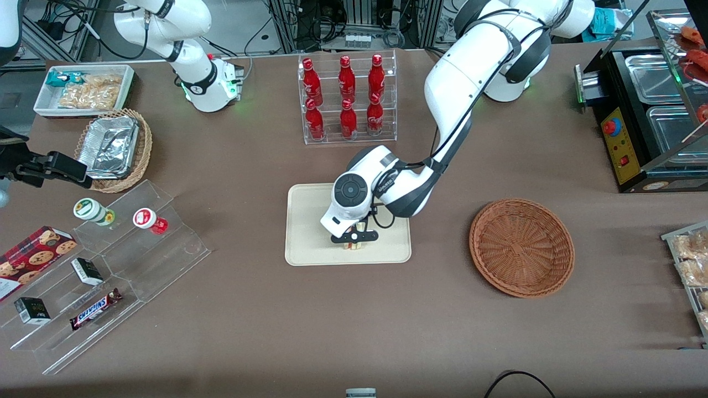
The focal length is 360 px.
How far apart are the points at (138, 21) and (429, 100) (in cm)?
78.8
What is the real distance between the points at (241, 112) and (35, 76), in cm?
216.7
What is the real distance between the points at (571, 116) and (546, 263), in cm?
53.9
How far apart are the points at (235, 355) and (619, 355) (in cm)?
101.6
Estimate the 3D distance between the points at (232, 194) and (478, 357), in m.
0.873
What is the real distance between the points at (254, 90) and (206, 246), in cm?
59.5
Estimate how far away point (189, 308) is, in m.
1.046
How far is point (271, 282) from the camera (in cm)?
106.6
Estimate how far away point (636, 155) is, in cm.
106.7
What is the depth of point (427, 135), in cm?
123.4
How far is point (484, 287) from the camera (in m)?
1.031
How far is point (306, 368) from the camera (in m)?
0.974
